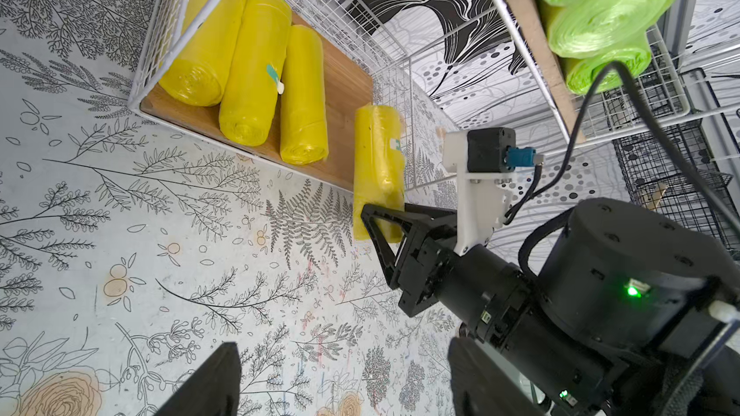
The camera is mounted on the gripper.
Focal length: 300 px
- My fingers vs the yellow roll near (247, 108): how far apart, left to right? Use metres. Answer in a sentence.
- The side-to-side move that centers the gripper on the yellow roll near (247, 108) is 0.077 m left.
- Is the green floor roll near (630, 52) positioned less than 0.5 m from the arm's fingertips? (Y/N)
- Y
- What distance along the pointing axis separates the jaws from the yellow roll near (247, 108)? Use metres. Answer in a sentence.
- Measured along the approach axis, the fingertips are short of the yellow roll near (247, 108) by 0.180 m.
